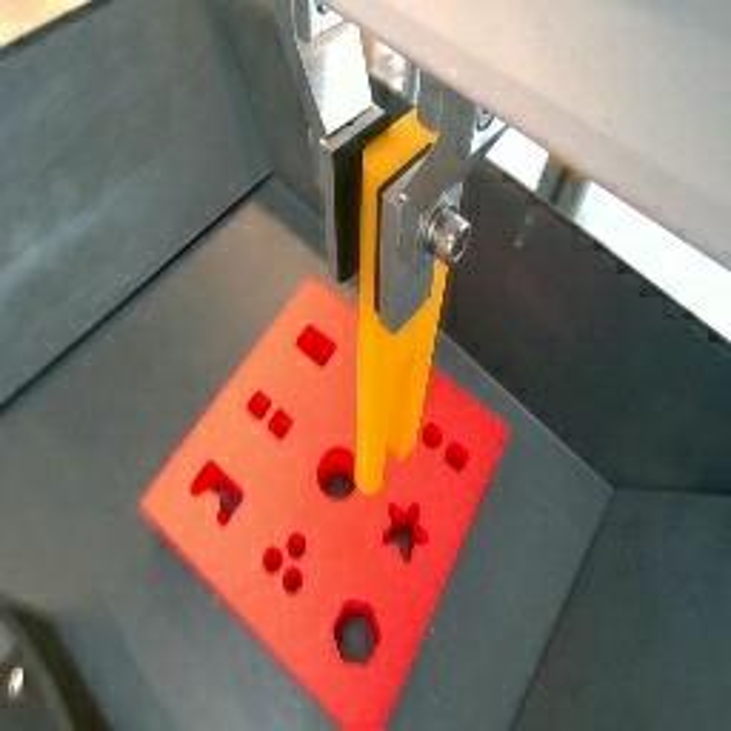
Which of the board at column 246, row 472 and the surface at column 441, row 358 is at the greater distance from the camera? Answer in a sentence. Of the pair the board at column 246, row 472 and the surface at column 441, row 358, the one farther out is the surface at column 441, row 358.
In this image, is the surface at column 412, row 466 over 900 mm away from the camera? no
How far does the surface at column 92, row 678 lie from the point of view of this shot? Answer in a sentence. In this image, the depth of the surface at column 92, row 678 is roughly 355 mm.
